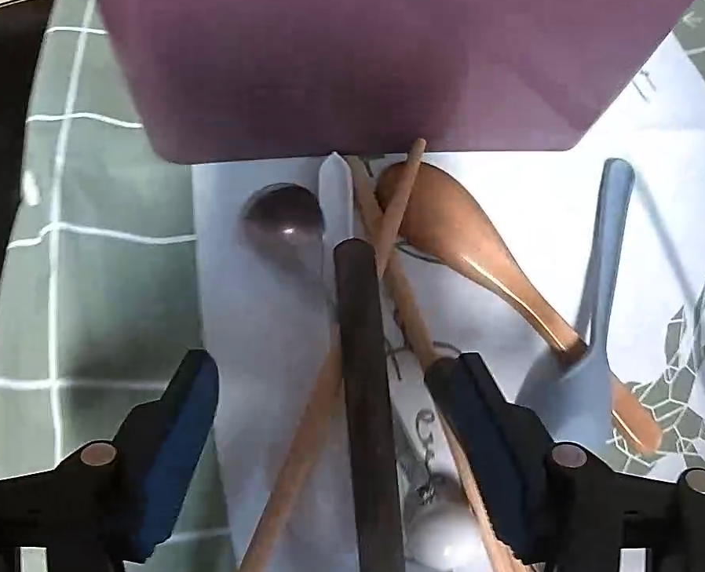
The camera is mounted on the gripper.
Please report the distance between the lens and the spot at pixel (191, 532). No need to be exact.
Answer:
Depth: 0.12 metres.
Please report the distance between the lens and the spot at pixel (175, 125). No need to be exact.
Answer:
Depth: 0.14 metres.
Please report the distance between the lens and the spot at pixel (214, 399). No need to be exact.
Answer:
Depth: 0.11 metres.
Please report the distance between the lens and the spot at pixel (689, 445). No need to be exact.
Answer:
Depth: 0.16 metres.
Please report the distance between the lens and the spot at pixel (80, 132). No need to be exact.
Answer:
Depth: 0.14 metres.
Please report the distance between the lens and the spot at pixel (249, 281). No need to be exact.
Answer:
Depth: 0.15 metres.
